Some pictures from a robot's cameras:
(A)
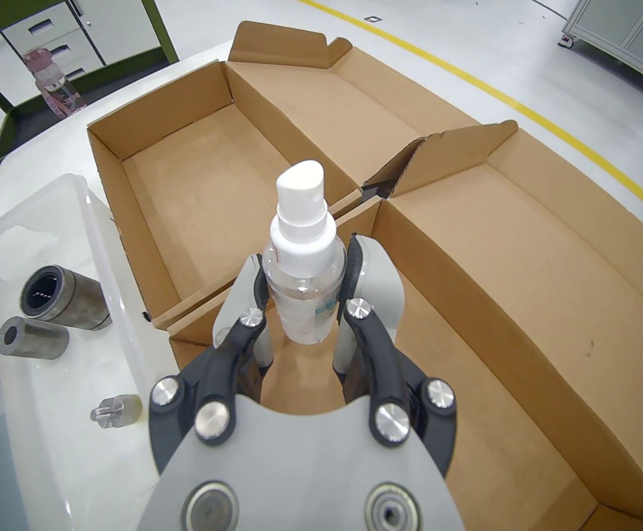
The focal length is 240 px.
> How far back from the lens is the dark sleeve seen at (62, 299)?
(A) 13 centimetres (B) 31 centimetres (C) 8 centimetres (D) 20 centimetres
(D) 20 centimetres
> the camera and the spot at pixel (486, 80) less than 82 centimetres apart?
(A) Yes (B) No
(B) No
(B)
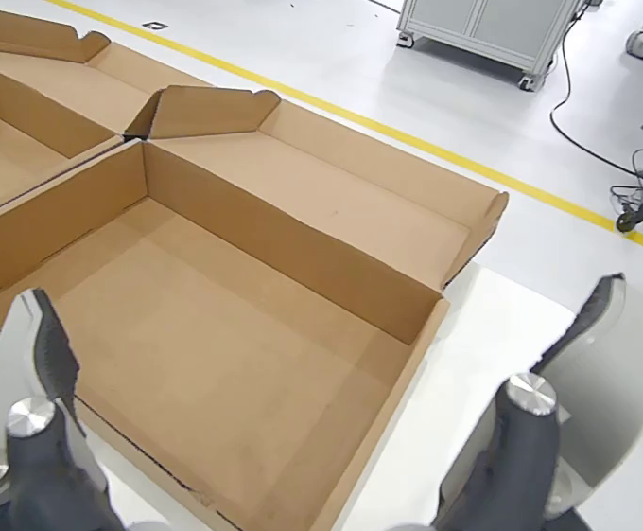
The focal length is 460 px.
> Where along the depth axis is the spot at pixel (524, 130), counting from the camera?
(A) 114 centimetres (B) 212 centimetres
(B) 212 centimetres
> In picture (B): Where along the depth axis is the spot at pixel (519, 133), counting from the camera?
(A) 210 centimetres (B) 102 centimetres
(A) 210 centimetres
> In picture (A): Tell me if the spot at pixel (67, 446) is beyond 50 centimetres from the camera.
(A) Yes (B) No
(B) No
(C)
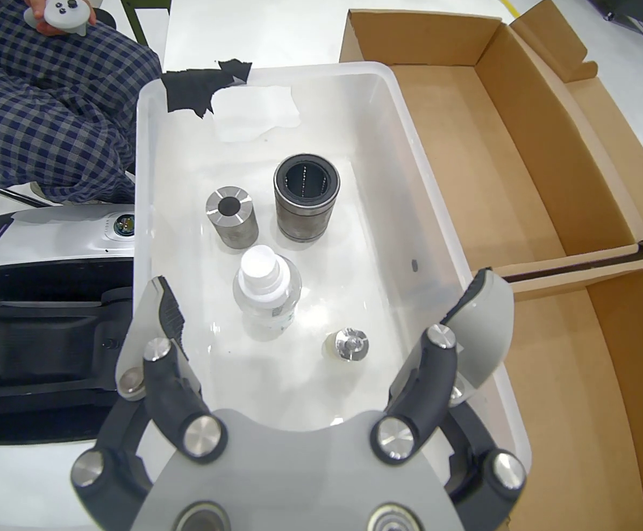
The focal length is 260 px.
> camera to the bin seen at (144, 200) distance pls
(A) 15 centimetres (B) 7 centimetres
(A) 15 centimetres
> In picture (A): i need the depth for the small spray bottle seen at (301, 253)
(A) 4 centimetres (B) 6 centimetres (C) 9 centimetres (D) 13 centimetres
(C) 9 centimetres
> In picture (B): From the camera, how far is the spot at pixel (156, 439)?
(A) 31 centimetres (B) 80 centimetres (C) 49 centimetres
(A) 31 centimetres
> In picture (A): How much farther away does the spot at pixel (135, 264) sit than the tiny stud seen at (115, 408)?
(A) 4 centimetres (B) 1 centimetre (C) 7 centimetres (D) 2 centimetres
(A) 4 centimetres
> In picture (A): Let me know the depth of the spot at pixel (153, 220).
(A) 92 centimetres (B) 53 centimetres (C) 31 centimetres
(C) 31 centimetres
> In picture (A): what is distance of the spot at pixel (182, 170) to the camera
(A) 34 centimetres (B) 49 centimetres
(A) 34 centimetres
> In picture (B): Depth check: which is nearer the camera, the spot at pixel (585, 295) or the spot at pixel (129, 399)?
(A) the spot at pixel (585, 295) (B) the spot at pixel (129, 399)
(B) the spot at pixel (129, 399)
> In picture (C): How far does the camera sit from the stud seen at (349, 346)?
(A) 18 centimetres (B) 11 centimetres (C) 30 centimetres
(A) 18 centimetres
